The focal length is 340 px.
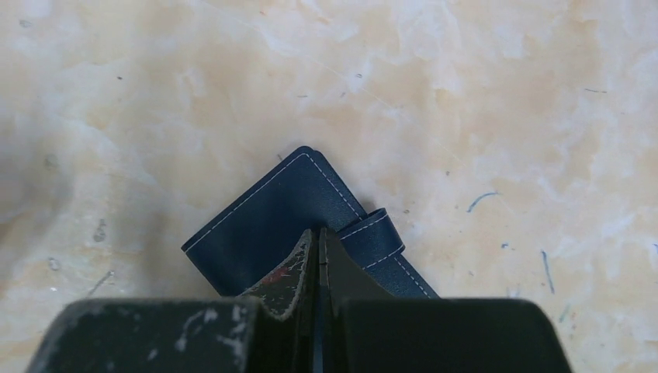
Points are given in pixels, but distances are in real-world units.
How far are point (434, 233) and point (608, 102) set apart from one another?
11.8 cm

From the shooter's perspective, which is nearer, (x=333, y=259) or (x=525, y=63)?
(x=333, y=259)

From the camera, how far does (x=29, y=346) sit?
152 mm

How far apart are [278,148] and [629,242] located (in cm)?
19.6

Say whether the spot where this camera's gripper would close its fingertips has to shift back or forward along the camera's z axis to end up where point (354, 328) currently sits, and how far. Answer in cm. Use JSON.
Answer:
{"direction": "back", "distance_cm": 11.6}

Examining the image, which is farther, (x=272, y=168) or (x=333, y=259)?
(x=272, y=168)

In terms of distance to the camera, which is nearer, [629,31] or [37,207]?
[37,207]

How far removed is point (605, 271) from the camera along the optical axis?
18.1 cm

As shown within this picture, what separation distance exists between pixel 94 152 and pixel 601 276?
0.265 meters

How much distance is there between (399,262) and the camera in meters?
0.164

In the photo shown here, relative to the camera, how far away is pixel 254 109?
157 millimetres

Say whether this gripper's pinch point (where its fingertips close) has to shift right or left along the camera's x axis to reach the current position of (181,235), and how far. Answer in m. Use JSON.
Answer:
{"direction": "left", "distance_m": 0.065}

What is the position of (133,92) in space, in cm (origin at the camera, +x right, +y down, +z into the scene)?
(-8.9, -4.4, 15.1)

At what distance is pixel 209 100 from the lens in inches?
6.09

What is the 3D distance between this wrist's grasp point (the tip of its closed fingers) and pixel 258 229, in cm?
3.1

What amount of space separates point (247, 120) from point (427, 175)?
92 millimetres

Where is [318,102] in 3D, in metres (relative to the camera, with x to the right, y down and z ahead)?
(-0.005, -0.041, 0.160)

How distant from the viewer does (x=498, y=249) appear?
17.4 cm

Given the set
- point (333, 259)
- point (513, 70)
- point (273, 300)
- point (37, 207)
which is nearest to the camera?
point (273, 300)

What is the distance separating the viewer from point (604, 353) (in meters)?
0.184

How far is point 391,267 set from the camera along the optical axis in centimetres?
16.4

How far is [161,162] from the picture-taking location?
15.4 cm

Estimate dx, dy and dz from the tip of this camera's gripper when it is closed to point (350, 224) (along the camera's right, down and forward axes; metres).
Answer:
(0.014, -0.004, 0.011)

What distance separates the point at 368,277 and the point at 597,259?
163mm

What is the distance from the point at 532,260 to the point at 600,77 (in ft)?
0.339

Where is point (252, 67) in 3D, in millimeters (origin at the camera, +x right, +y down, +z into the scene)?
(-36, -57, 156)

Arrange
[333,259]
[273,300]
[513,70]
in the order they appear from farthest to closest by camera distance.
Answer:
1. [513,70]
2. [333,259]
3. [273,300]
